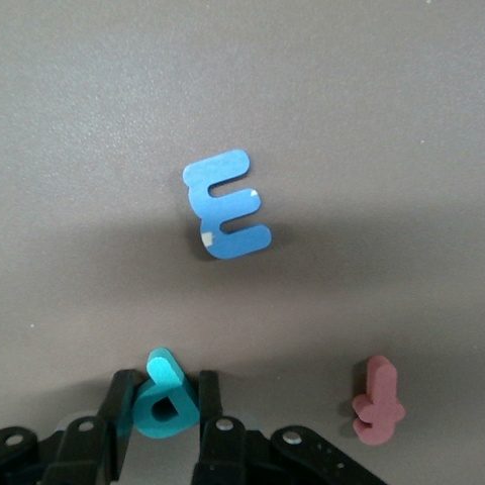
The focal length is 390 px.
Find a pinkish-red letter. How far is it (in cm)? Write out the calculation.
Location: (378, 403)
Edges: (379, 356), (379, 445)
Span in pixels = 445 - 356 = 89 px
Actual span ≈ 3.5 cm
Distance from the camera = focal length · actual span / span in pixels = 390 · 3.5 / 89 = 15.3 cm
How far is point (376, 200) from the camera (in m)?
0.14
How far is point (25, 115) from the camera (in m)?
0.14
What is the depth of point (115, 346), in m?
0.16
